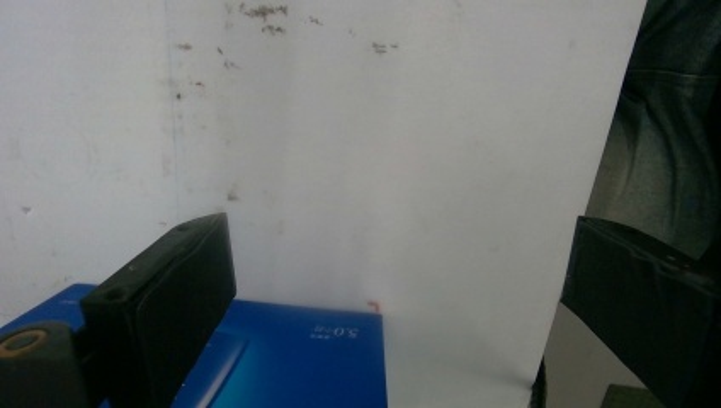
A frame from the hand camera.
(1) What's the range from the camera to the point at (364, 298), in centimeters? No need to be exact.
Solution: 29 cm
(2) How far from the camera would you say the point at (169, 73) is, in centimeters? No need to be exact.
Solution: 24 cm
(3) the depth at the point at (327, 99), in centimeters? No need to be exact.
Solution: 25 cm
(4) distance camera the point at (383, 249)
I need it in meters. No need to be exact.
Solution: 0.28 m
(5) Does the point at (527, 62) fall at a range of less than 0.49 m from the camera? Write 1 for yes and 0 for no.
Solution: 1
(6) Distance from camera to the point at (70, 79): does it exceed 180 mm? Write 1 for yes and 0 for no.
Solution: 1
